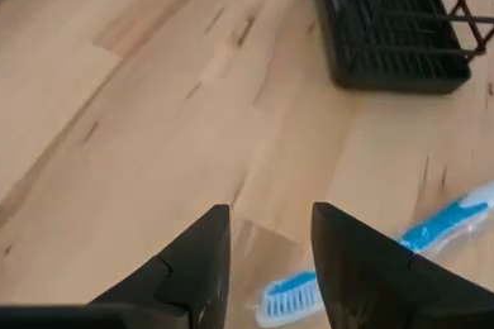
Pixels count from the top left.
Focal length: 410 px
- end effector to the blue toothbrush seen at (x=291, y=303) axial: 3.5 centimeters
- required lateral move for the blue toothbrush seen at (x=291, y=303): right
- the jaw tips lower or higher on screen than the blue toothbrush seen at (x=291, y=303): higher
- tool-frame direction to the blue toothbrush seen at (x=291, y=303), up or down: down
